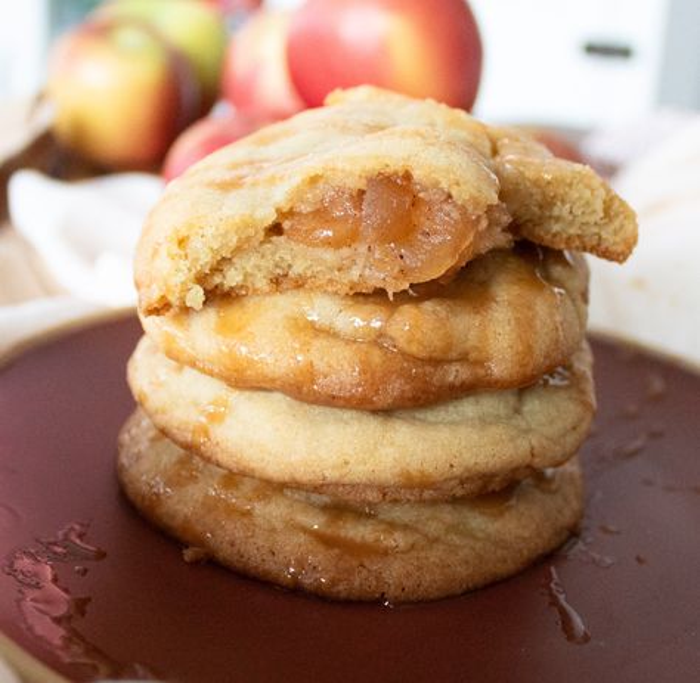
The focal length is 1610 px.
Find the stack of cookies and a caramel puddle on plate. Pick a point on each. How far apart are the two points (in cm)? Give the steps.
Stack of cookies: at (368, 348), depth ≈ 28.4 cm
Caramel puddle on plate: at (566, 611), depth ≈ 28.9 cm
Offset across the image ≈ 5.9 cm
Depth offset = 28.9 − 28.4 = 0.5 cm
Straight-line distance = √(offset across the image² + depth offset²) = √(5.9² + 0.5²) = 5.9 cm
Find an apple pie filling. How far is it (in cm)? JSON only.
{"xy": [396, 227], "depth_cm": 28.3}
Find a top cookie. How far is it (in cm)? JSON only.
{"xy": [366, 202], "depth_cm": 28.3}
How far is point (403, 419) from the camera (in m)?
0.292
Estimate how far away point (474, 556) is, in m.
0.299
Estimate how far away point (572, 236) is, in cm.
31.0
